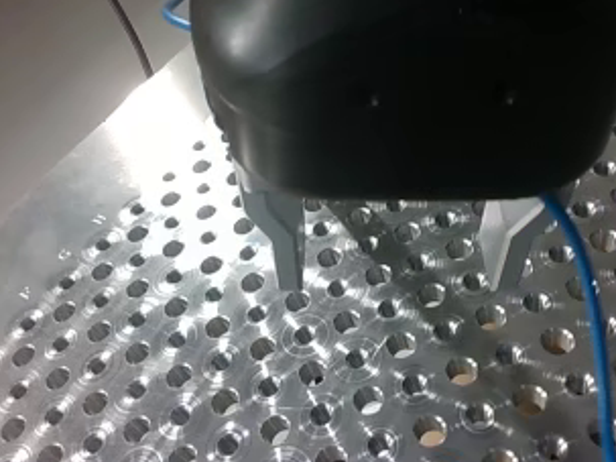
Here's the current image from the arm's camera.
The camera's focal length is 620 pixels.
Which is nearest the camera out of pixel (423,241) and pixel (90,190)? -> Pixel (423,241).
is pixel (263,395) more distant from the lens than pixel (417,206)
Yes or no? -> No.
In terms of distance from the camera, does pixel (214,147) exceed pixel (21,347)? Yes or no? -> Yes.
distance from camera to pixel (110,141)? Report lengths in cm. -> 29.8 centimetres.
